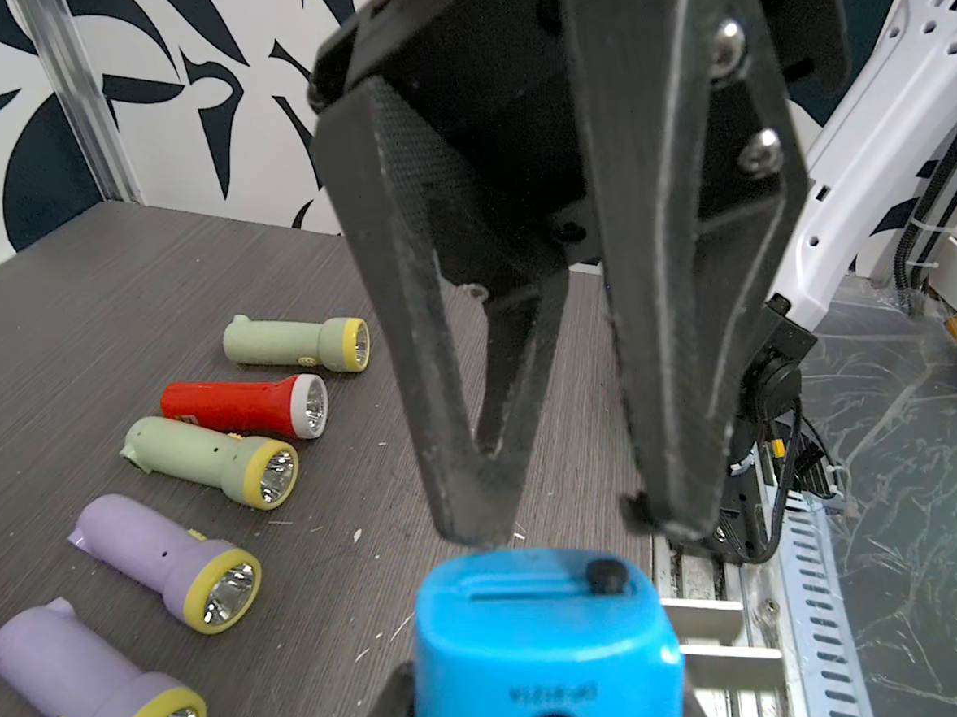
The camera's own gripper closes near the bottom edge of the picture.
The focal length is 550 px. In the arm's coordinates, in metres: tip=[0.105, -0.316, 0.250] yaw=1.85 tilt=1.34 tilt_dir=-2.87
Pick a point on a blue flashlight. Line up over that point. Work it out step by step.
Blue flashlight: at (541, 679)
Spot straight below the gripper: (526, 694)
Offset right in the picture: about 0.000 m
Offset up in the picture: about -0.010 m (measured parallel to the ground, though from here the point appears above the landing spot)
Picture right, in the arm's axes = (cos(yaw), sin(yaw)) = (cos(1.85), sin(1.85)) = (-0.276, 0.961)
Picture up, in the arm's axes = (-sin(yaw), cos(yaw)) = (-0.961, -0.276)
Move = offset right * picture right + offset up * picture up = 0.000 * (-0.276, 0.961) + (-0.010) * (-0.961, -0.276) = (0.010, 0.003) m
Target = tip + move = (0.105, -0.316) + (0.010, 0.003) = (0.115, -0.313) m
Length of the move = sqrt(0.010^2 + 0.003^2) = 0.010 m
Lined up before moving (within 0.02 m)? 0.010 < 0.02, so yes
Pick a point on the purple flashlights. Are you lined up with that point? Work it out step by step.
Purple flashlights: at (169, 563)
Spot straight below the gripper: (526, 694)
Offset right in the picture: about -0.203 m
Offset up in the picture: about 0.145 m
Picture right, in the arm's axes = (cos(yaw), sin(yaw)) = (cos(1.85), sin(1.85)) = (-0.276, 0.961)
Picture up, in the arm's axes = (-sin(yaw), cos(yaw)) = (-0.961, -0.276)
Move = offset right * picture right + offset up * picture up = -0.203 * (-0.276, 0.961) + 0.145 * (-0.961, -0.276) = (-0.083, -0.235) m
Target = tip + move = (0.105, -0.316) + (-0.083, -0.235) = (0.022, -0.551) m
Length of the move = sqrt((-0.083)^2 + (-0.235)^2) = 0.249 m
Lined up (within 0.02 m)? 0.249 >= 0.02, so no
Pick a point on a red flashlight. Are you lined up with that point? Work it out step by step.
Red flashlight: at (245, 406)
Spot straight below the gripper: (526, 694)
Offset right in the picture: about -0.205 m
Offset up in the picture: about 0.269 m
Picture right, in the arm's axes = (cos(yaw), sin(yaw)) = (cos(1.85), sin(1.85)) = (-0.276, 0.961)
Picture up, in the arm's axes = (-sin(yaw), cos(yaw)) = (-0.961, -0.276)
Move = offset right * picture right + offset up * picture up = -0.205 * (-0.276, 0.961) + 0.269 * (-0.961, -0.276) = (-0.202, -0.271) m
Target = tip + move = (0.105, -0.316) + (-0.202, -0.271) = (-0.097, -0.587) m
Length of the move = sqrt((-0.202)^2 + (-0.271)^2) = 0.338 m
Lined up (within 0.02 m)? 0.338 >= 0.02, so no
